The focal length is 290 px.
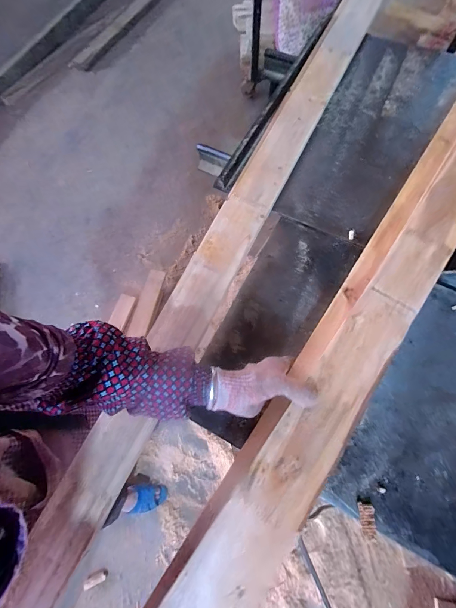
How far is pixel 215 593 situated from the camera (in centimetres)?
32.1

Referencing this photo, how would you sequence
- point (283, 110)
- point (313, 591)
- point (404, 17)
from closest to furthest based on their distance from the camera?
point (283, 110), point (313, 591), point (404, 17)

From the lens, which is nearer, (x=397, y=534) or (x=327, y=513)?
(x=397, y=534)

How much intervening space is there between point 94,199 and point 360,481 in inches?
63.96

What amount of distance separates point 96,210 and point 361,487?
1.587 metres

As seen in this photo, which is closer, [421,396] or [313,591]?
[421,396]

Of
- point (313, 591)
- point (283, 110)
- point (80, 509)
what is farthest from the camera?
point (313, 591)

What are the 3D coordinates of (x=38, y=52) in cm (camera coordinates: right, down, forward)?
(-110.5, -146.9, 171.2)

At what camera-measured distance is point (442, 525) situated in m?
0.408

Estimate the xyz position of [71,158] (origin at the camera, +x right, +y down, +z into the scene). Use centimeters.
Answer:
(-84.8, -78.5, 158.7)

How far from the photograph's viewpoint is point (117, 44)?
184.0 cm

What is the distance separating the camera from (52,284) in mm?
1370

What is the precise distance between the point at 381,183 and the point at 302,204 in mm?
166

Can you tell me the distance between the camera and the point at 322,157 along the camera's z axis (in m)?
0.631

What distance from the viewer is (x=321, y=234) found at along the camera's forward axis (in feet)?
1.879

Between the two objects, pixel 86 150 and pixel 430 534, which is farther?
pixel 86 150

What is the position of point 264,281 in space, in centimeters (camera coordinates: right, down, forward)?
(6.8, -4.2, 54.5)

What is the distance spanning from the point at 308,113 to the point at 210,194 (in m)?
0.905

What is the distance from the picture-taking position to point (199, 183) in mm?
1544

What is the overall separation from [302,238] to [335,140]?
0.263 metres

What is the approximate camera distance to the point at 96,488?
408 millimetres

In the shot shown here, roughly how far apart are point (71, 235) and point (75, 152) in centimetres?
49.7

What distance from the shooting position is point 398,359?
0.479 meters
